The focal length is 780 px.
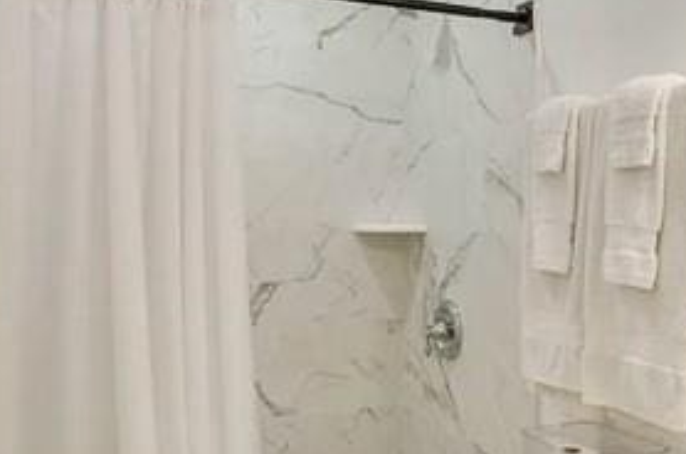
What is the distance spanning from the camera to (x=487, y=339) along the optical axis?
2.01 metres

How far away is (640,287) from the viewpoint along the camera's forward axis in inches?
51.6

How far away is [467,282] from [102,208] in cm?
147

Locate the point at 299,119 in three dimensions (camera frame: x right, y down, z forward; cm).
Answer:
(-12, -32, 240)

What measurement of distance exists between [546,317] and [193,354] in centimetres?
96

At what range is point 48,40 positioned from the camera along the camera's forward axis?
884 mm

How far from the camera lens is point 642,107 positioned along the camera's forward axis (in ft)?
4.36

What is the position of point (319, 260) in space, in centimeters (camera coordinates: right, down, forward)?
(-6, 10, 242)

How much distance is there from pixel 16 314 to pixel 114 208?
12 centimetres

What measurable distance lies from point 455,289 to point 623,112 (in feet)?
3.05

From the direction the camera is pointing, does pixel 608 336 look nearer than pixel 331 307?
Yes

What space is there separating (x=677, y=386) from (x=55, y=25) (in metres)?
1.05

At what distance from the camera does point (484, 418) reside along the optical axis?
201 centimetres

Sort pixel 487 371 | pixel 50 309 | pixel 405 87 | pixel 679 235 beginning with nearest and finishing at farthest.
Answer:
pixel 50 309
pixel 679 235
pixel 487 371
pixel 405 87

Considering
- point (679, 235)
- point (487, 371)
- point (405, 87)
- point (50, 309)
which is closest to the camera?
point (50, 309)

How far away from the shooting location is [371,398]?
7.83ft

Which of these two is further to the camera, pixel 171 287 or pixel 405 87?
pixel 405 87

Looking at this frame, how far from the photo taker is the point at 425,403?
229 centimetres

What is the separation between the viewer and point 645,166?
131 cm

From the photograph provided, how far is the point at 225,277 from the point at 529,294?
93cm

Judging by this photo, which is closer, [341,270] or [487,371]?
[487,371]

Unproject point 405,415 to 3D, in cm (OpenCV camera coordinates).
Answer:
(20, 57, 236)

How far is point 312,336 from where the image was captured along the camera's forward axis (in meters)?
2.39
